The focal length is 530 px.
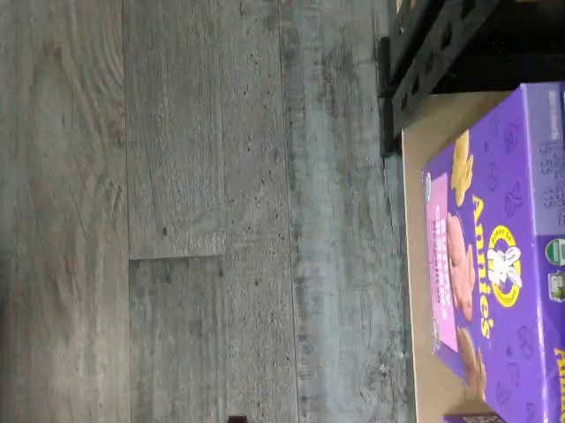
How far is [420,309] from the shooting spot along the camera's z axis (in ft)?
1.28

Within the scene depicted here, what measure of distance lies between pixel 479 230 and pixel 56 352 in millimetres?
371

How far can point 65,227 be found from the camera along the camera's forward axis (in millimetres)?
469

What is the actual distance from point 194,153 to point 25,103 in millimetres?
158

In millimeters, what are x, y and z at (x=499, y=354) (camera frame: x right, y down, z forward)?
(92, 59, 236)

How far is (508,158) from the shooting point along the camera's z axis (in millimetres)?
215

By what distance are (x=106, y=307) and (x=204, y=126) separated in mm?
179

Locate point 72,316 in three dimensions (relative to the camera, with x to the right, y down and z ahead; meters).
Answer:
(-0.187, 0.082, 0.461)

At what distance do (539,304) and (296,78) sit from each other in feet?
1.11

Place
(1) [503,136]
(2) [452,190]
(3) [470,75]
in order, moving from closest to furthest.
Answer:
(1) [503,136]
(2) [452,190]
(3) [470,75]

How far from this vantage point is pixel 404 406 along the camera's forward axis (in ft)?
1.49

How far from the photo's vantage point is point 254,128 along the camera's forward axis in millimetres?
476

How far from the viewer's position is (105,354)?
18.01 inches

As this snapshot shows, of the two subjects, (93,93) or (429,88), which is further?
(93,93)

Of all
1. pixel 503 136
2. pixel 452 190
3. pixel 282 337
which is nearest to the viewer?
pixel 503 136

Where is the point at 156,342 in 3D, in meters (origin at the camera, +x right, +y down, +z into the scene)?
(-0.115, 0.104, 0.458)

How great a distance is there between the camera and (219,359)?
0.46 meters

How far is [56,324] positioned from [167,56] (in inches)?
10.01

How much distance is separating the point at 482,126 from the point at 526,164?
0.172ft

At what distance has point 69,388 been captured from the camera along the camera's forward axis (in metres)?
0.46

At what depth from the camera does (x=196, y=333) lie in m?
0.46

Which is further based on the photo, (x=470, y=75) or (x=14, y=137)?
(x=14, y=137)

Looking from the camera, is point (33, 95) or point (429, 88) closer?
point (429, 88)
